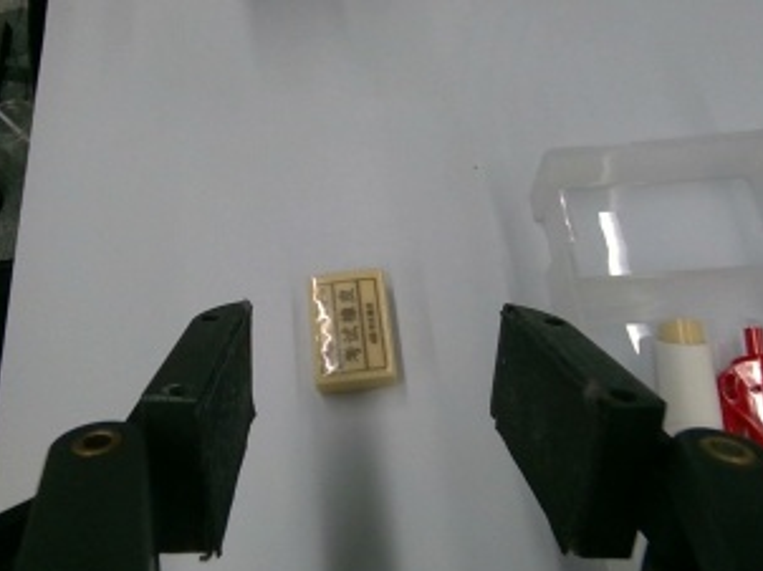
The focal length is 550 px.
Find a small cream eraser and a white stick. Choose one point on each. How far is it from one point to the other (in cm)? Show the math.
Small cream eraser: at (357, 329), depth ≈ 15.4 cm
White stick: at (685, 372), depth ≈ 14.1 cm
Difference across the image ≈ 8.5 cm
Depth difference = 15.4 − 14.1 = 1.3 cm
Straight-line distance = √(difference across the image² + depth difference²) = √(8.5² + 1.3²) = 8.6 cm
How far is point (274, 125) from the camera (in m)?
0.200
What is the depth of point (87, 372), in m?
0.171
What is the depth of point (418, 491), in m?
0.148
